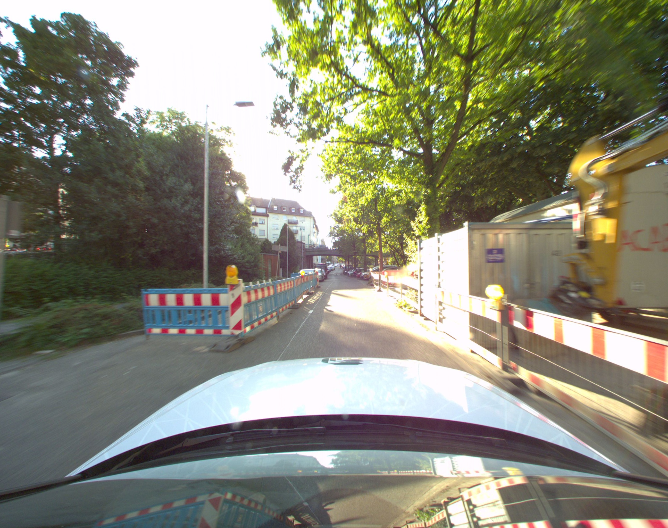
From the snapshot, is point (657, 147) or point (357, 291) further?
point (357, 291)

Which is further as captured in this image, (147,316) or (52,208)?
(52,208)

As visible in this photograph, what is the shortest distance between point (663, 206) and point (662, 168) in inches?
25.5

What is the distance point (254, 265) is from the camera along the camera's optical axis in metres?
21.4

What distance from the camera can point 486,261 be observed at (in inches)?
177

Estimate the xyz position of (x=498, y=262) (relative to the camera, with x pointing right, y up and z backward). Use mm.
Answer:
(2842, 2, -4448)

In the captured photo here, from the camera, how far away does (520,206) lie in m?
6.95

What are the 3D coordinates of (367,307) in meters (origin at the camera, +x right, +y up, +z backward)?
(1.04, -1.60, -8.97)

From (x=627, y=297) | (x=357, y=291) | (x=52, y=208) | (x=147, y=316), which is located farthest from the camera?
(x=357, y=291)

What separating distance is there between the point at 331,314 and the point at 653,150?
22.1 feet

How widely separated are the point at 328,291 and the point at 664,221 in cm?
1222

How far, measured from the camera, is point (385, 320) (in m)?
6.86

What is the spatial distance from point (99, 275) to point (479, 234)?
40.9ft

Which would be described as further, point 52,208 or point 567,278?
point 52,208

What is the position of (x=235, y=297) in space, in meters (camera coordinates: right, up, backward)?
(-2.06, -0.69, -5.02)

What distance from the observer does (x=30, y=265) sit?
24.6 feet

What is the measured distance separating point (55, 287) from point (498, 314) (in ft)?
38.2

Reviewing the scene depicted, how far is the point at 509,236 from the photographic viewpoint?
447cm

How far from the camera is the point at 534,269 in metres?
4.51

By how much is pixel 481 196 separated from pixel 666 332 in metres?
8.61

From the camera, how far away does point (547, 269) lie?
14.7 feet

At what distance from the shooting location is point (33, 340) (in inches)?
177

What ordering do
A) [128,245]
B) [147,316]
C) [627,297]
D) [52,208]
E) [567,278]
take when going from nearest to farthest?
1. [567,278]
2. [627,297]
3. [147,316]
4. [52,208]
5. [128,245]
